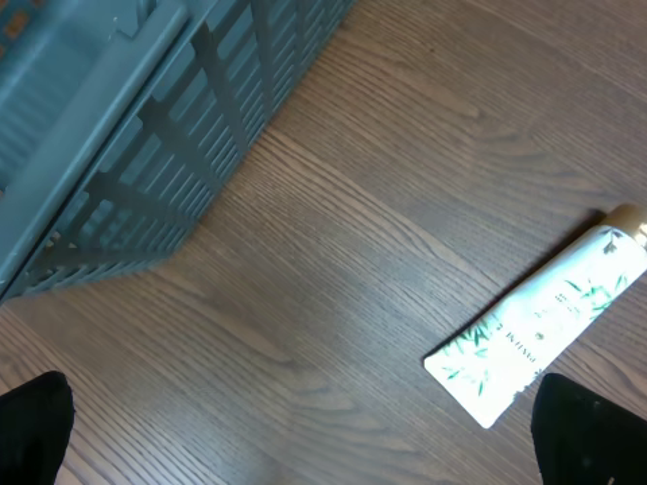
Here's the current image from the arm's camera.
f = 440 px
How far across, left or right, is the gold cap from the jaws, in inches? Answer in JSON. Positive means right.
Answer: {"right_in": 10.6}
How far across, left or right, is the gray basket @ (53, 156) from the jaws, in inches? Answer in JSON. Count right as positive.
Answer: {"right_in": -3.0}
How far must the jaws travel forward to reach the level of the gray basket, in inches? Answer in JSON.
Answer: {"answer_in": 2.6}
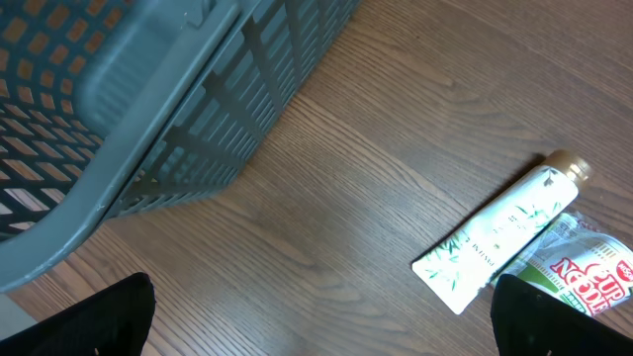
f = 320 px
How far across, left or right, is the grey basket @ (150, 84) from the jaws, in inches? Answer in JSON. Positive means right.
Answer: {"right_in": -2.9}
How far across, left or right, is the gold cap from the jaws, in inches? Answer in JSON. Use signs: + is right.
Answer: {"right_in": 10.6}
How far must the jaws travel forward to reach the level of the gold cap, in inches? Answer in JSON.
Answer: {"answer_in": 9.9}
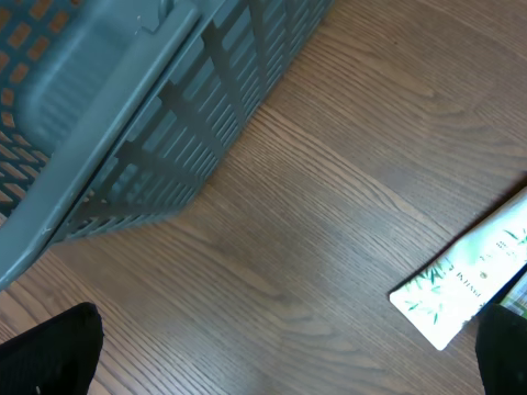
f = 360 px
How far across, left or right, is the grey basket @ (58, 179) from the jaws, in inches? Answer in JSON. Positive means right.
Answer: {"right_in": -3.3}
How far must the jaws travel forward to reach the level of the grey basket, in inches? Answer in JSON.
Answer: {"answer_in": 2.1}
